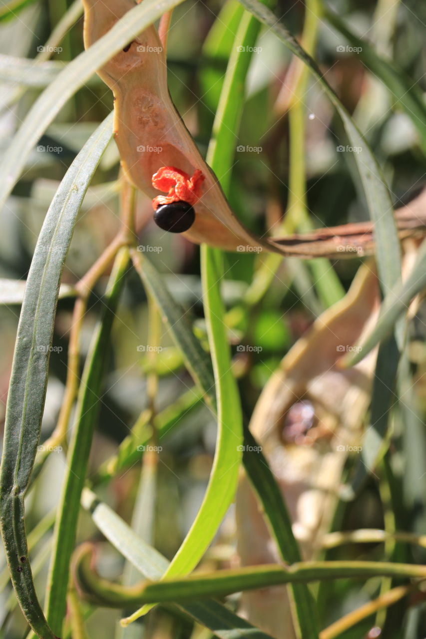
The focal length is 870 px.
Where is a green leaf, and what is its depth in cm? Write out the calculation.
Position in the image: (81, 449)
Edge pixels: (52, 627), (123, 250)
Apparent span = sqrt((123 - 52)^2 + (627 - 250)^2) = 384 px
Real span ≈ 5.6 cm
Depth = focal length * real span / apparent span = 870 * 5.6 / 384 = 12.7 cm
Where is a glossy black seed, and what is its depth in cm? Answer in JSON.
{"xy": [175, 216], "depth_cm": 11.4}
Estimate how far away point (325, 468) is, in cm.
15.6
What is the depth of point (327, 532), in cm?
15.1
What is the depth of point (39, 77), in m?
0.144
